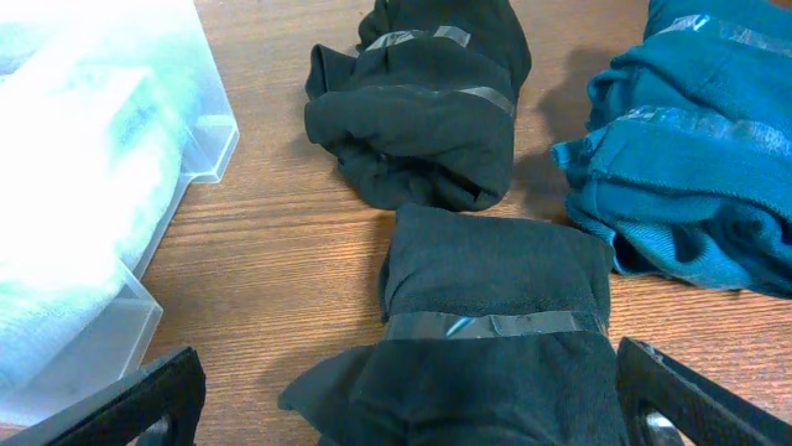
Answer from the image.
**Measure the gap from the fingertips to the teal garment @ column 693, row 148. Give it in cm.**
18.2 centimetres

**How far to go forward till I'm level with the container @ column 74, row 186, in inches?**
4.1 inches

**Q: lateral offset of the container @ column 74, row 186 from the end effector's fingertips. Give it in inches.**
5.9 inches left

